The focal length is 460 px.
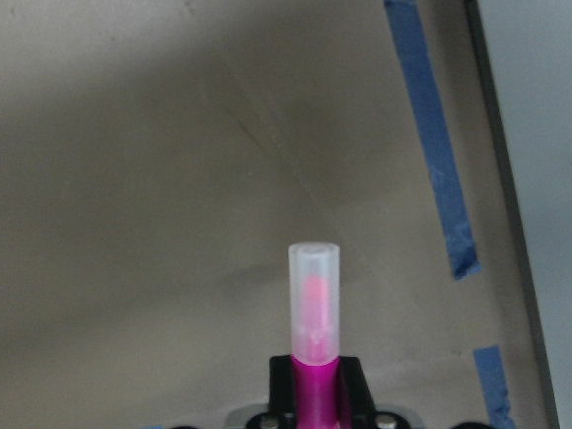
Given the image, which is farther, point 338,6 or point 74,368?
point 74,368

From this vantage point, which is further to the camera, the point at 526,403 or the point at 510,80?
the point at 526,403

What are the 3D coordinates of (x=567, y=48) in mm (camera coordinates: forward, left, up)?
(148, -90, 53)

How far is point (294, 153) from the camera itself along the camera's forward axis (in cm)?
16.6

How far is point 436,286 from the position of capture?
0.175 metres

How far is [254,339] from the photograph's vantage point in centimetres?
18.3

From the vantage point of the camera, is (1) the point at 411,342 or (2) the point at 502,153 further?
(1) the point at 411,342

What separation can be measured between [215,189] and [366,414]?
0.306ft

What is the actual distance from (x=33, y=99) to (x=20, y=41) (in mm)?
20

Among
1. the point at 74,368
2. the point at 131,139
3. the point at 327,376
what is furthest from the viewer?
the point at 74,368

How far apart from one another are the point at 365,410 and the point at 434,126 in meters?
0.098

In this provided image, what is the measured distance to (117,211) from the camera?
173 mm

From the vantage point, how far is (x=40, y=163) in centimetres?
17.0

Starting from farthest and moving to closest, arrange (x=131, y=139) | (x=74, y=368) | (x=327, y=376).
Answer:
(x=74, y=368), (x=131, y=139), (x=327, y=376)

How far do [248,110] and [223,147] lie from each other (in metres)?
0.016

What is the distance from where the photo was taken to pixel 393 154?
16.5 centimetres

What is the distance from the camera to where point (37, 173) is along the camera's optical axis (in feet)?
0.560

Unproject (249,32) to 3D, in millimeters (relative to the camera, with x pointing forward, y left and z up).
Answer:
(158, 13, 63)

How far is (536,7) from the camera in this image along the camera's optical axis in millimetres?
146

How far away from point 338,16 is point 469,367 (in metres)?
0.142

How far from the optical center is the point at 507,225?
0.169 meters

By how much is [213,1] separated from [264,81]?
31 millimetres

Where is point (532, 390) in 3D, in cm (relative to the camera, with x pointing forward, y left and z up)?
(18.3, -9.9, -7.0)
